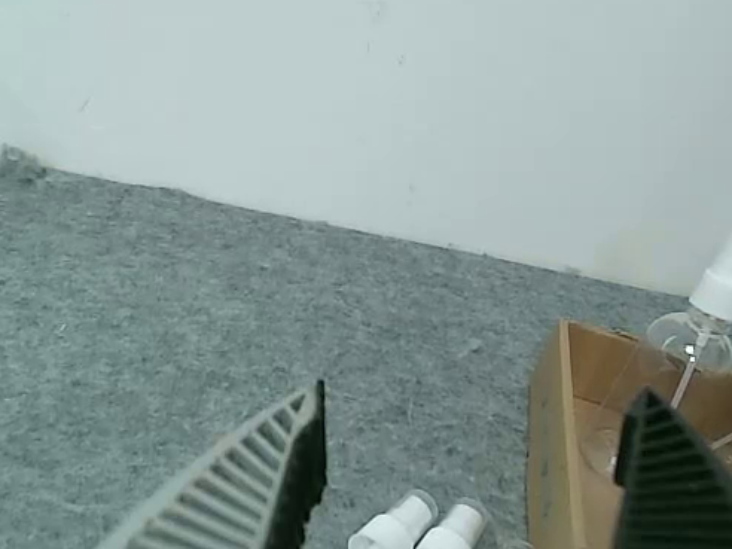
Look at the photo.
### From this vantage point, how far off is the cardboard box at (552, 456), in meters?
~0.37 metres

### Verify: the surface at (683, 451) has smaller depth from the camera than the capped bottle at (702, 336).
yes

### The capped bottle at (702, 336) and the cardboard box at (552, 456): distance, in meters?
~0.11 metres

### Estimate the distance between the camera and the surface at (683, 97). Answer in meters.
~0.54 metres

### Of the surface at (134, 496) and the surface at (466, 402), which is a longer way from the camera?
the surface at (466, 402)

### Is the surface at (140, 390) or is the surface at (429, 189) the farther one from the camera?
the surface at (429, 189)

### How far do you reckon the surface at (140, 390) is from the surface at (683, 451), in meters?
~0.36 metres

### Please verify whether the lens is less than 1 metre from the surface at (305, 42).
yes

